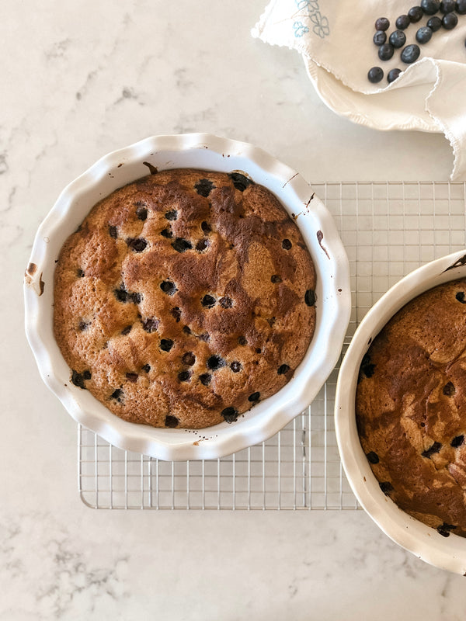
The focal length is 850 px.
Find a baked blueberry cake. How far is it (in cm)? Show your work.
Pixel: (184, 299)
Endpoints: (72, 376), (293, 224)
Size in pixels = sqrt((293 - 72)**2 + (376 - 224)**2) = 268 px
Real size ~ 21.9 cm
Depth = focal length * real size / size in pixels = 850 * 21.9 / 268 = 69.5 cm
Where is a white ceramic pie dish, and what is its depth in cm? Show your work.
Pixel: (325, 292)
Endpoints: (161, 136), (220, 455)
Size in pixels = sqrt((220 - 161)**2 + (455 - 136)**2) = 324 px
Real size ~ 26.4 cm
Depth = focal length * real size / size in pixels = 850 * 26.4 / 324 = 69.3 cm
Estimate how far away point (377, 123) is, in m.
0.764
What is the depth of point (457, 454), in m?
0.701
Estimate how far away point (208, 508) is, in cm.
78.2
